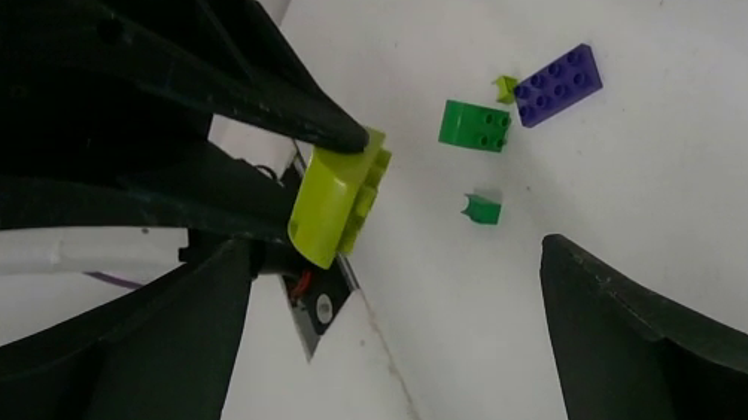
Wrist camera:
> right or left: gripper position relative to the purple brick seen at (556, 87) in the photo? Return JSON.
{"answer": "left"}
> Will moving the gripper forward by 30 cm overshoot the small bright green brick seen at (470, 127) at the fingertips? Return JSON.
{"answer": true}
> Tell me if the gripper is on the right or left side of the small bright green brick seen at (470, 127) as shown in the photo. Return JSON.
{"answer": "left"}
